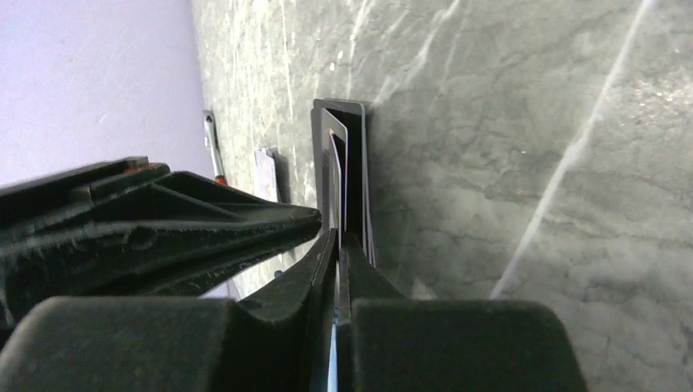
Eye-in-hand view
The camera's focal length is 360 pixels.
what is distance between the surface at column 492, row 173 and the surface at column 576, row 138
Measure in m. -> 0.025 m
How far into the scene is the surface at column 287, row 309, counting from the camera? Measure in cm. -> 6.9 cm
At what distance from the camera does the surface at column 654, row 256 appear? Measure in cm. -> 6.8 cm
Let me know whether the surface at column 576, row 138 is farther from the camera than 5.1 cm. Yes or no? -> Yes
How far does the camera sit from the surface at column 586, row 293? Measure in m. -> 0.081 m
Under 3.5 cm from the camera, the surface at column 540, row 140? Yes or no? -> No
